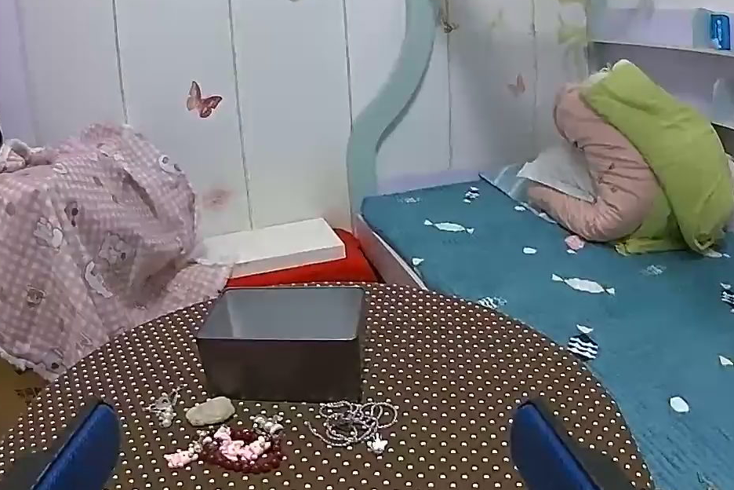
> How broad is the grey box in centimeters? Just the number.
14.3
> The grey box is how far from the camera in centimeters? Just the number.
39.9
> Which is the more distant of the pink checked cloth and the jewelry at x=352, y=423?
pink checked cloth
